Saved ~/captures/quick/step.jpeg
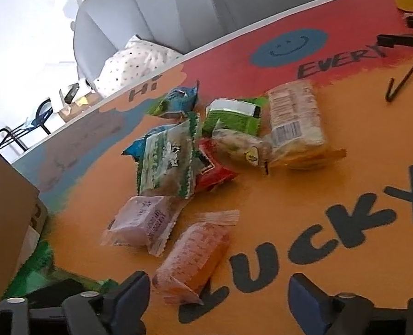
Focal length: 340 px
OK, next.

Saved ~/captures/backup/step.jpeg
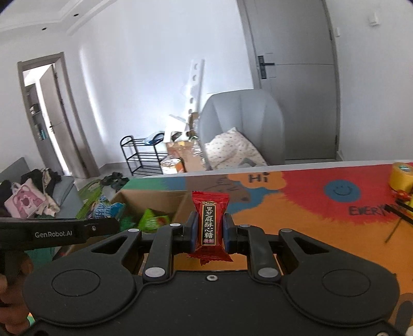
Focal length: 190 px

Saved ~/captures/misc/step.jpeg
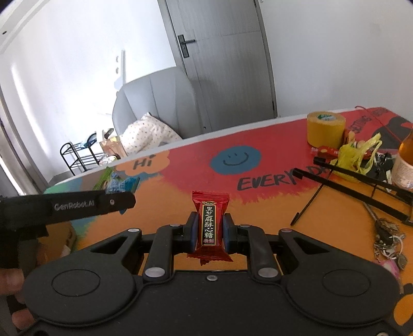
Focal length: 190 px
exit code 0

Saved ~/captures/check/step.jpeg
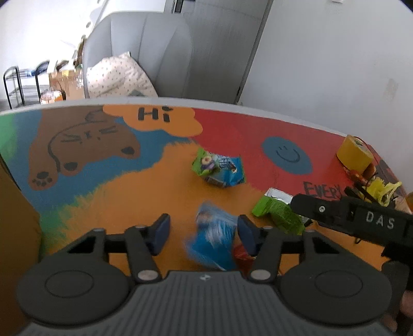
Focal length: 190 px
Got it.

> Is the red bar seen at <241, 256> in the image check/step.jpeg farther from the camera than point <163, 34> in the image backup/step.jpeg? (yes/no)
no
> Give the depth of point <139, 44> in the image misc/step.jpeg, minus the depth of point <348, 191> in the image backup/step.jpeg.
107.7 centimeters
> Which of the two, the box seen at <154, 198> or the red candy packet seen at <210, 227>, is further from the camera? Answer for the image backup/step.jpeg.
the box
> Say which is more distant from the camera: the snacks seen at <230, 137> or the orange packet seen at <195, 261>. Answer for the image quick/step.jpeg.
the snacks
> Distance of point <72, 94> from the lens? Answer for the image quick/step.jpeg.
roughly 189.7 centimeters
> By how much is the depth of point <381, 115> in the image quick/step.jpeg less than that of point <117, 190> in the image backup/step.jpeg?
183.2 centimeters
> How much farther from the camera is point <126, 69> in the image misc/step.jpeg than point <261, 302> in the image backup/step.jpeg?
152.6 centimeters
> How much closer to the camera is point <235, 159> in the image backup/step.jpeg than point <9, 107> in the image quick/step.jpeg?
116.2 centimeters
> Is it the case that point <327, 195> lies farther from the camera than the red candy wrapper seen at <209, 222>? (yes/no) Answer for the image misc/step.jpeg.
yes
